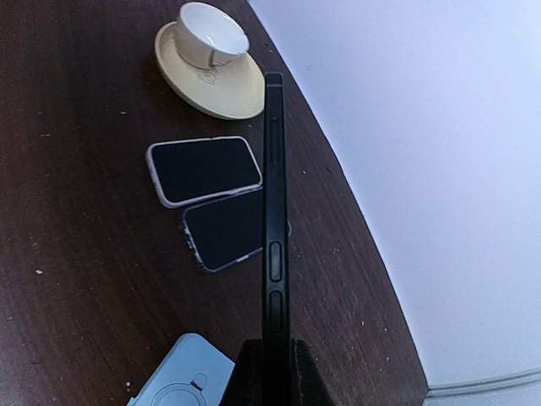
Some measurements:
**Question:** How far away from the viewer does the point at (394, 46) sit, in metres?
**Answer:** 0.485 meters

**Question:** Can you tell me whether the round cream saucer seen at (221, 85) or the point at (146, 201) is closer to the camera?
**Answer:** the point at (146, 201)

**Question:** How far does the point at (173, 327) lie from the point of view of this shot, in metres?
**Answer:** 0.243 meters

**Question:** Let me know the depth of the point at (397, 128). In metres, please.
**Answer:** 0.525 meters

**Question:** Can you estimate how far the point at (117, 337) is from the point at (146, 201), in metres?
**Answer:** 0.137 meters

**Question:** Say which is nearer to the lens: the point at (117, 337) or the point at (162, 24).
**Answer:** the point at (117, 337)

